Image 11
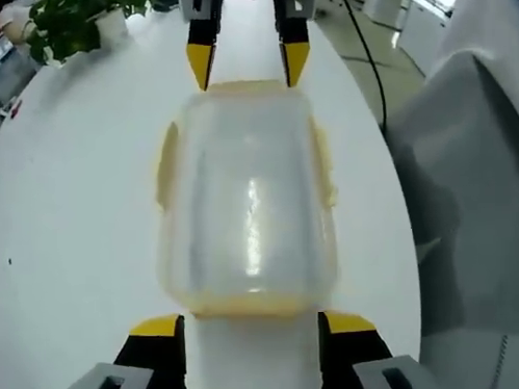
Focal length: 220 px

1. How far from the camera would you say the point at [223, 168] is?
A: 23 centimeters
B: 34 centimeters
A
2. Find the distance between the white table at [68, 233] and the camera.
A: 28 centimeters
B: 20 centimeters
B
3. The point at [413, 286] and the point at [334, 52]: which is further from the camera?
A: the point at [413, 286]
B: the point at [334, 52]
B
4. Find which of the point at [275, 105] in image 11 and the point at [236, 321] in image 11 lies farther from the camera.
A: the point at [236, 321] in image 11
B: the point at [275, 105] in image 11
B
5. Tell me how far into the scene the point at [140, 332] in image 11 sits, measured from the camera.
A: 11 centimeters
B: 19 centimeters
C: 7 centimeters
C
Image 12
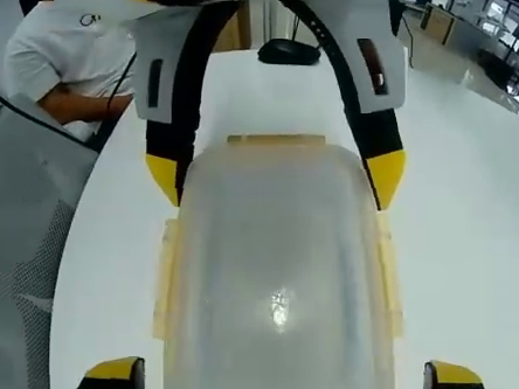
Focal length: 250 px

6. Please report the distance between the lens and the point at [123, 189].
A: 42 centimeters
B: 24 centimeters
B
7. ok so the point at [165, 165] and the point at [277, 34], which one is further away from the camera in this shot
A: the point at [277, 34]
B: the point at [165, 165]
A
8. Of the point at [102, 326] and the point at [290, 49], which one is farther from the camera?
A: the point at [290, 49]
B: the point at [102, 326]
A
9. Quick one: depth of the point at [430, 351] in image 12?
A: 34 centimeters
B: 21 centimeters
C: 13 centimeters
C
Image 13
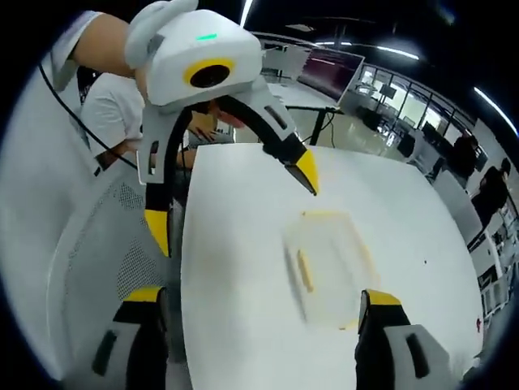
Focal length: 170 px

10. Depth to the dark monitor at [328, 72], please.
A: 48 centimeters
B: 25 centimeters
A
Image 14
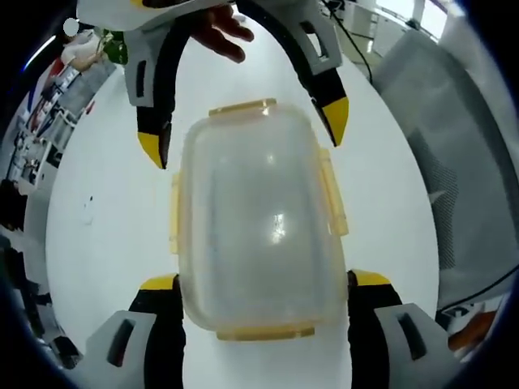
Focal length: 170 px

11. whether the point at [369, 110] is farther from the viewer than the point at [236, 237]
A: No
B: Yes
B
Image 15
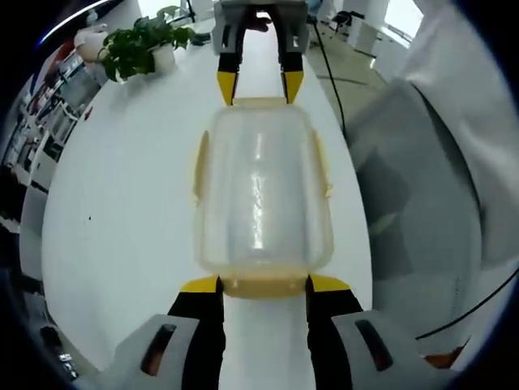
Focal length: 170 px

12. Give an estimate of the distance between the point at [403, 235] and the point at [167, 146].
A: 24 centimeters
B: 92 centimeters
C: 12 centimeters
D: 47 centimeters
D
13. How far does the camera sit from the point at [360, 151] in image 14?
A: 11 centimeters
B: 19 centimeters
B
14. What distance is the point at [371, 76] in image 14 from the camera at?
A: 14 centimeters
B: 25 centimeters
B
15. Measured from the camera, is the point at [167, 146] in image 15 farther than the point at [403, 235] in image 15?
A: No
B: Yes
B
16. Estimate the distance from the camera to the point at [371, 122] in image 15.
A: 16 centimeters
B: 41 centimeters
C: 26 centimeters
C
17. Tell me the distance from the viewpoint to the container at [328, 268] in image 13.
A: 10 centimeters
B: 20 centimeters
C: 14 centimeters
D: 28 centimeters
D
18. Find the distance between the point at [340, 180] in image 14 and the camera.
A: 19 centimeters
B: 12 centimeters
A
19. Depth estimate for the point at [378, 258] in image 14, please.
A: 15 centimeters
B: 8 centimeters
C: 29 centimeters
A
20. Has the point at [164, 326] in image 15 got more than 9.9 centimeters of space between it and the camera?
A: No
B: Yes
A
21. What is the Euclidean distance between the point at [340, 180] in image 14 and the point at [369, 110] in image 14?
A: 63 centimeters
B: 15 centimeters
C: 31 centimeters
B
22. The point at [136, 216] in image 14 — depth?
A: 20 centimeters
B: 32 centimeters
A
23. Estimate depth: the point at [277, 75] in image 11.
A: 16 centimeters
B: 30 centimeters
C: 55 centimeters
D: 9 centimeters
B
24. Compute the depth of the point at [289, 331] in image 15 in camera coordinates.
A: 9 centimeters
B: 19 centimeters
B
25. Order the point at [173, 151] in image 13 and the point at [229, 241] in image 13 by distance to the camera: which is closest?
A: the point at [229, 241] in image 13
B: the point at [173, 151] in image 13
B
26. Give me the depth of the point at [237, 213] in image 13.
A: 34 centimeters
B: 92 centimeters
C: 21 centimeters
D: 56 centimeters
A
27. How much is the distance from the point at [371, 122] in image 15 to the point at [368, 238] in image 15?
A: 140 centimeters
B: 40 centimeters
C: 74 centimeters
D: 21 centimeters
D
